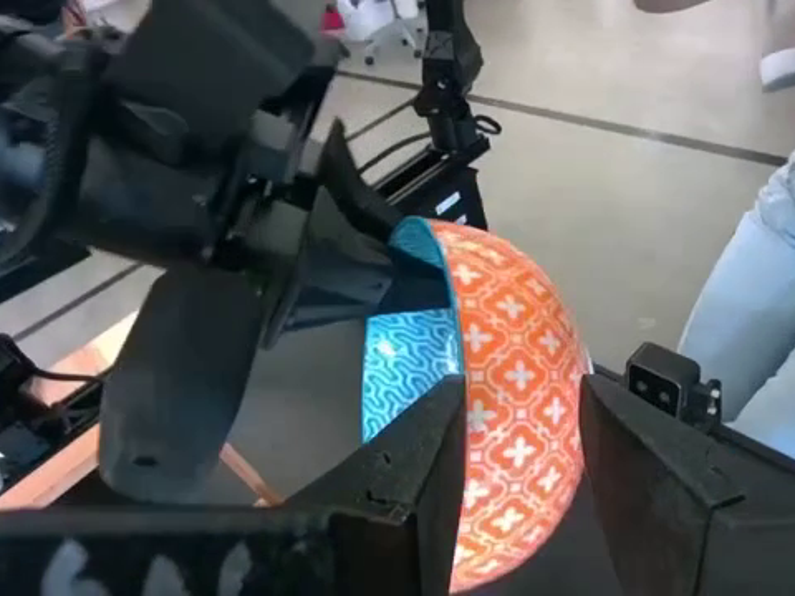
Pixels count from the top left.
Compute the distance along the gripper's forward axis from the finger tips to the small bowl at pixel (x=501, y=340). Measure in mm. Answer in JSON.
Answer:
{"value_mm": 26}
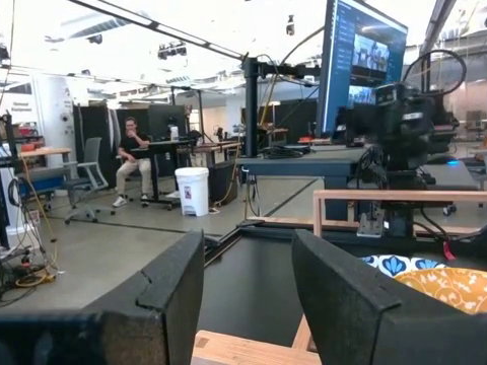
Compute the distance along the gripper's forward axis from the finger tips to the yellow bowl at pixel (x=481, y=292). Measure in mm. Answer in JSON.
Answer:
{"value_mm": 114}
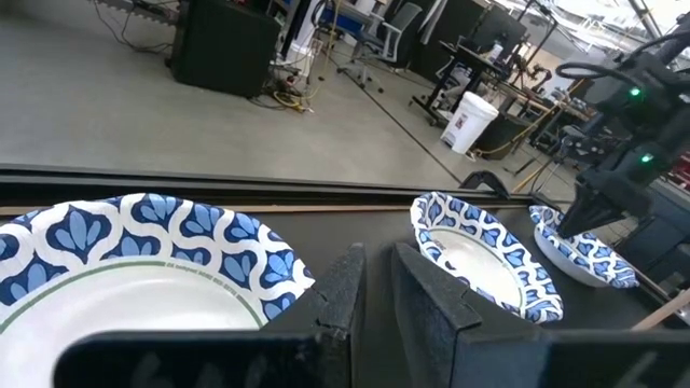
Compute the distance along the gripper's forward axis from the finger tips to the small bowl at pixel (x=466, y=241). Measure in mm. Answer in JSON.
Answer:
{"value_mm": 304}
